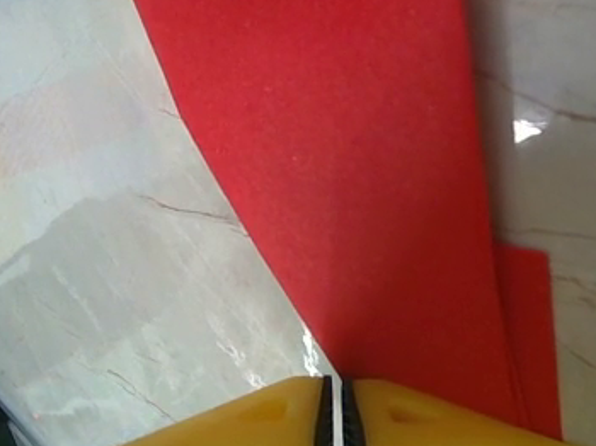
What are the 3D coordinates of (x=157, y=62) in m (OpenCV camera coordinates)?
(-0.020, -0.023, 0.096)

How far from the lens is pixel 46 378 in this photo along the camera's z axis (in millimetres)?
236

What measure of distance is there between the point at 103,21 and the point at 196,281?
0.151ft

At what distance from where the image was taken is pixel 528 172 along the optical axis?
0.059 metres

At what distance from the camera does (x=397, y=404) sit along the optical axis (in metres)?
0.080

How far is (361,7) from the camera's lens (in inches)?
2.45

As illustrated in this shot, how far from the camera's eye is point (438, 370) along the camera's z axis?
0.257 feet

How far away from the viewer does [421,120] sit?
64 millimetres

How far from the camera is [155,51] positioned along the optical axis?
0.298 ft

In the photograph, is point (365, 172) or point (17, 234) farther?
point (17, 234)

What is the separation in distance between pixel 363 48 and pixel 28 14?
0.267ft

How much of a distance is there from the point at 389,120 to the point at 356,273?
0.022m

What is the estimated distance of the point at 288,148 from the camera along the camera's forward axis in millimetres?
80

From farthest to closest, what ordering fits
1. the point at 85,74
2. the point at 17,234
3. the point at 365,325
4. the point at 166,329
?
the point at 17,234
the point at 166,329
the point at 85,74
the point at 365,325

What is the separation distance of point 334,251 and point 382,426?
0.021 meters

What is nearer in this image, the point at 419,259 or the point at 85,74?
the point at 419,259

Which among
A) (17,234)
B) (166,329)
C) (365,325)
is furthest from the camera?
(17,234)

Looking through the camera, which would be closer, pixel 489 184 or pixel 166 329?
pixel 489 184

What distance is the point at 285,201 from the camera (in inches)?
3.34

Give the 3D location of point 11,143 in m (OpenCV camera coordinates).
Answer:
(-0.067, -0.019, 0.159)

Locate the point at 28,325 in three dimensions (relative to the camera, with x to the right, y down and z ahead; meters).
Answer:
(-0.087, 0.033, 0.223)

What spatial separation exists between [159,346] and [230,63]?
8.2cm

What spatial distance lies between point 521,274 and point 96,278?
0.372 ft
